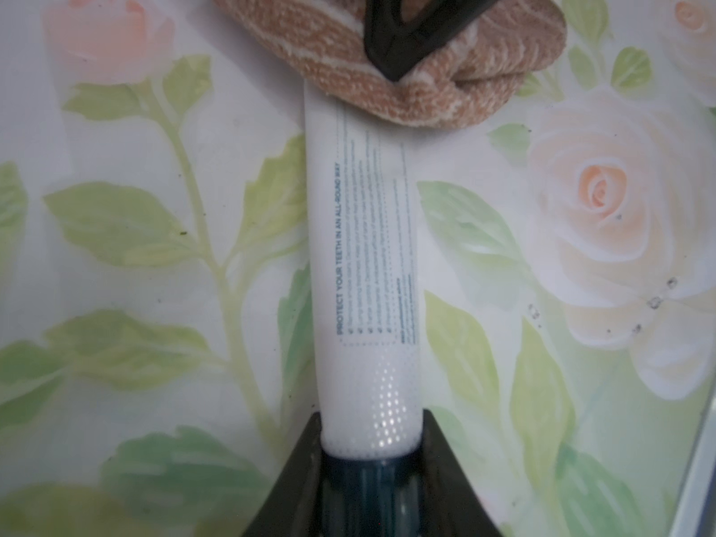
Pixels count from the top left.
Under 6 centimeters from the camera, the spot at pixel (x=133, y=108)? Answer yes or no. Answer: no
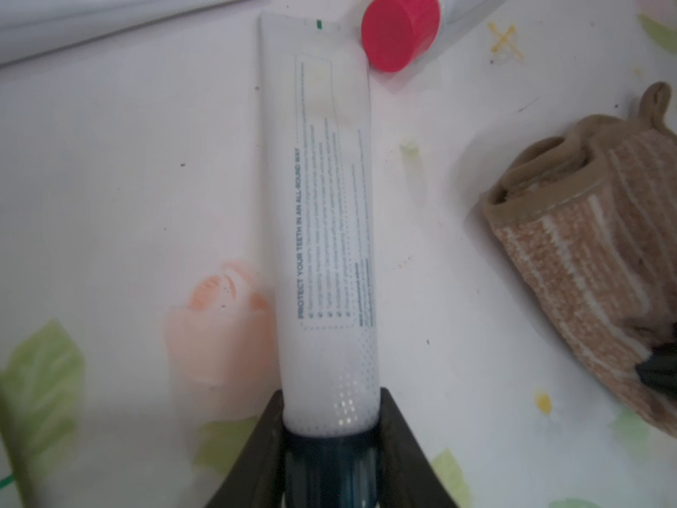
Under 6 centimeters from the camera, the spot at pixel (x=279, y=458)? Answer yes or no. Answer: no
